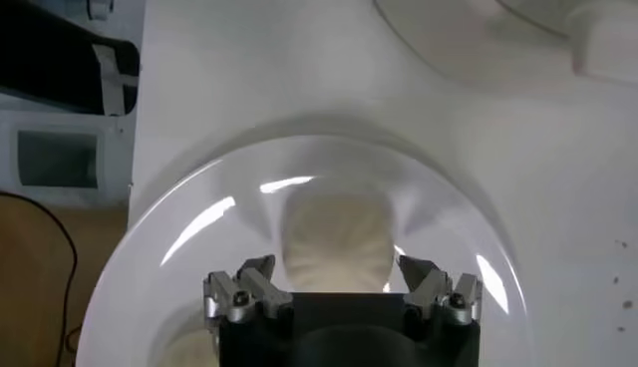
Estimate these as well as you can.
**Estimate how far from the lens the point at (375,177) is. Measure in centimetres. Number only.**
23.7

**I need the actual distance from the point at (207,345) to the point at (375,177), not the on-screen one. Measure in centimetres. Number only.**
16.1

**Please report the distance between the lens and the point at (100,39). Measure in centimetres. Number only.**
71.2

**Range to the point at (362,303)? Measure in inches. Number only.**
6.1

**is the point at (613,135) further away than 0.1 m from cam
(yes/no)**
Yes

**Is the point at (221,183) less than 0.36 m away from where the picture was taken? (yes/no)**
Yes

